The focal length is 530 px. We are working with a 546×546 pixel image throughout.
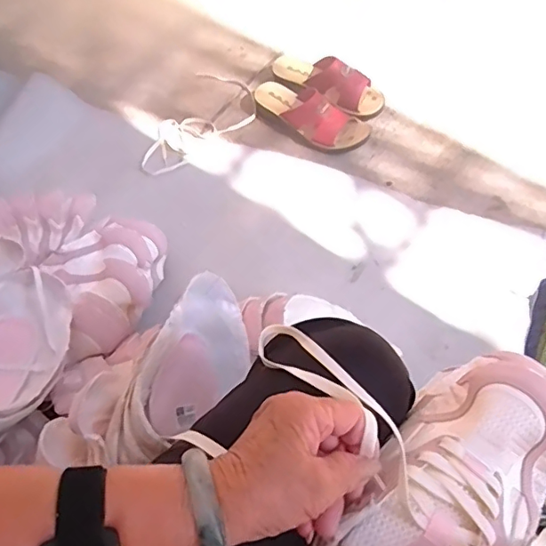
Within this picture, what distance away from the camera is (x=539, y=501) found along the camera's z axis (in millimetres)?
356

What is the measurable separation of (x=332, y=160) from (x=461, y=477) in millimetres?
696

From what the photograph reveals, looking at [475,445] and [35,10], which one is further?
[35,10]

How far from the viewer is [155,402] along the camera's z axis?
583 mm

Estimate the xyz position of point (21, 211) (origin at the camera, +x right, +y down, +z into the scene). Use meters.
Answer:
(-0.359, -0.088, 0.752)

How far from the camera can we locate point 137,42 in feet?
3.52

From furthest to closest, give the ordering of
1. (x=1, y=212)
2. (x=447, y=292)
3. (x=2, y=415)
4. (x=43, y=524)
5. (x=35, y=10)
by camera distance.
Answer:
(x=35, y=10)
(x=447, y=292)
(x=1, y=212)
(x=2, y=415)
(x=43, y=524)

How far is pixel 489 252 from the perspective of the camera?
853mm

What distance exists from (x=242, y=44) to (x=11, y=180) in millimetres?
524

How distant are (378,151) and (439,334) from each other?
358 mm

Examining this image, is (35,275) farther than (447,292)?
No

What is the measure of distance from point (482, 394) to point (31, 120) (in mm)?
941

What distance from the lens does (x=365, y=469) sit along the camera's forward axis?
31.0 centimetres

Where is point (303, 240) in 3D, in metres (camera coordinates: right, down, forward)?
(0.051, -0.054, 0.868)

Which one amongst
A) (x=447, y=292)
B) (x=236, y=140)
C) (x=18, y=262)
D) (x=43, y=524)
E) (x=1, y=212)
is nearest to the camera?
(x=43, y=524)

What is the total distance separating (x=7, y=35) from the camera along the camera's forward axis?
3.636 ft

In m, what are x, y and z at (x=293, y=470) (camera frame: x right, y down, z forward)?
(0.010, 0.102, 0.271)

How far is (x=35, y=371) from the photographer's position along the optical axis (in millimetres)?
631

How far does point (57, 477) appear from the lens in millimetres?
263

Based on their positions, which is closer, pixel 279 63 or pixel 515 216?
pixel 515 216

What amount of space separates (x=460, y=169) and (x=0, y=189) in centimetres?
81.5

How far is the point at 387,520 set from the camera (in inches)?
12.53

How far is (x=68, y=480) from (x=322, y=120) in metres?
0.78
